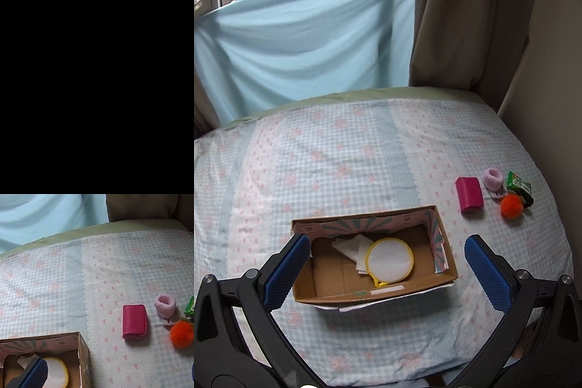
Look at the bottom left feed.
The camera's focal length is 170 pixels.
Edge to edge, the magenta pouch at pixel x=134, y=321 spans 7.6 cm.
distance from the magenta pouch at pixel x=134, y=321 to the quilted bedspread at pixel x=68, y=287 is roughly 29.1 cm
